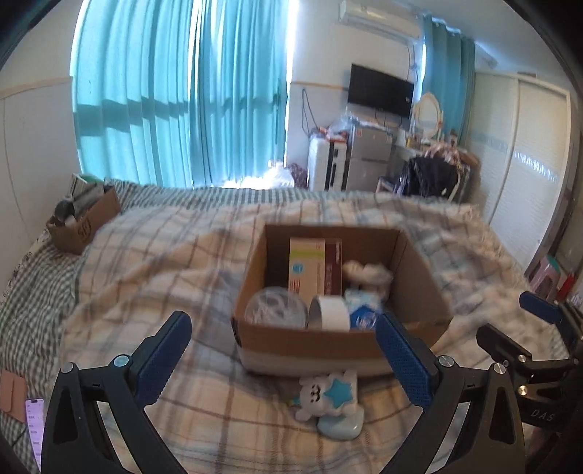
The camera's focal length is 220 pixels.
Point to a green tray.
Not found

Point to a tape roll, then give the depth in inches.
[330, 312], 9 inches

